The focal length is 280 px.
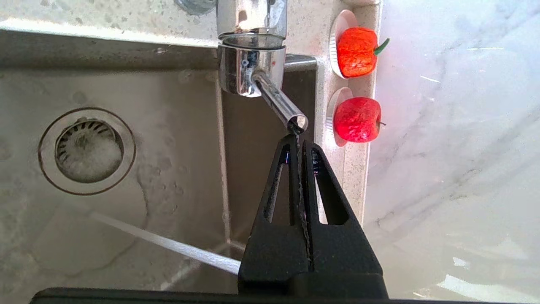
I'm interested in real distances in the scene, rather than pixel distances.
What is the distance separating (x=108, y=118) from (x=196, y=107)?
0.15 meters

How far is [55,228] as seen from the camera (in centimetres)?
31.7

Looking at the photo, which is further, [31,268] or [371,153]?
[371,153]

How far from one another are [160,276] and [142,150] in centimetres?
21.8

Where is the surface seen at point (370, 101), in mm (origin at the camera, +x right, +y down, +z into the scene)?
(164, -89, 452)

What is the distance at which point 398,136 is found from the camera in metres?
0.50

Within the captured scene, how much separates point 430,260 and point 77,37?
61.2 cm

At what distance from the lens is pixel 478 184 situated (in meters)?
0.45

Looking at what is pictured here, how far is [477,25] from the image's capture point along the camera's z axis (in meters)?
0.40

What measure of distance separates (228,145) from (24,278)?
347 millimetres

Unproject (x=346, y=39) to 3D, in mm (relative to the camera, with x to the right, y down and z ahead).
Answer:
(119, -183, 430)

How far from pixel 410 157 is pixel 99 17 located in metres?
0.49

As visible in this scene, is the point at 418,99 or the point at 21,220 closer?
the point at 21,220

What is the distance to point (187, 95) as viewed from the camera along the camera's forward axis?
18.21 inches

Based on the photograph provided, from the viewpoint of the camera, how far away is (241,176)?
549mm

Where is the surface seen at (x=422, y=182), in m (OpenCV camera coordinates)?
(0.274, 0.049, 0.493)

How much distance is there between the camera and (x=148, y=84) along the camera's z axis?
399mm

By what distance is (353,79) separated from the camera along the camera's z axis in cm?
48.1

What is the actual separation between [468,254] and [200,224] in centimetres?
48.8

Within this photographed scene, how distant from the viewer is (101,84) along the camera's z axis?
1.126ft

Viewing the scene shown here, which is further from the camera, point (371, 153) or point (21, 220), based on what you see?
point (371, 153)
